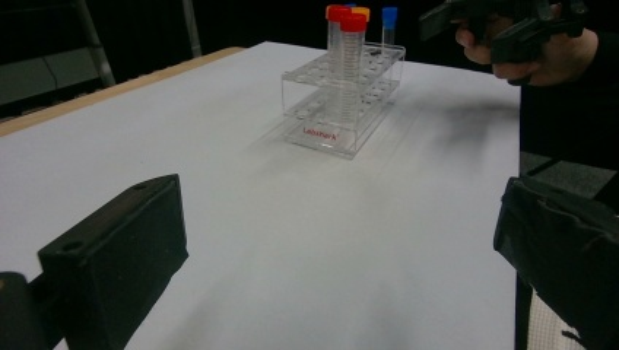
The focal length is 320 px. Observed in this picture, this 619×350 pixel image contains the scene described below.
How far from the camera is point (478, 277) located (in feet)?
0.654

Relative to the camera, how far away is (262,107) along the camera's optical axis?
41.5 centimetres

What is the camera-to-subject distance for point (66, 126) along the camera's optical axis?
0.370 meters

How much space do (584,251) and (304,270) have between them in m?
0.160

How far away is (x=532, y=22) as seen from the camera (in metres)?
0.260

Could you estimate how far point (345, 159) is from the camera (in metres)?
0.312

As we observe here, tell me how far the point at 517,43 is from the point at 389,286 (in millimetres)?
227

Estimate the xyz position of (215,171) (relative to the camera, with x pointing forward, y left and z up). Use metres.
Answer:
(0.295, 0.088, 0.004)

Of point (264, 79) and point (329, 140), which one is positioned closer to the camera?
point (329, 140)

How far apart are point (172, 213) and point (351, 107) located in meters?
0.232

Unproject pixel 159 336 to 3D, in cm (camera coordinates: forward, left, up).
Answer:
(16.9, 8.0, -8.6)

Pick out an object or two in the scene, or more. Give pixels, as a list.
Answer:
- clear plastic tube rack [343,110]

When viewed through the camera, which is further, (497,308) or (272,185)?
(272,185)

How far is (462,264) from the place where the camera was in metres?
0.208

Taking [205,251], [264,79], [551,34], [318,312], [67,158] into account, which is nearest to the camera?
[318,312]

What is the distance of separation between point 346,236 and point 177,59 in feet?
8.770

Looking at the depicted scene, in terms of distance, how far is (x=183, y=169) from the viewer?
29.8 cm

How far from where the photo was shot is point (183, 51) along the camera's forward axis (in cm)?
250.5
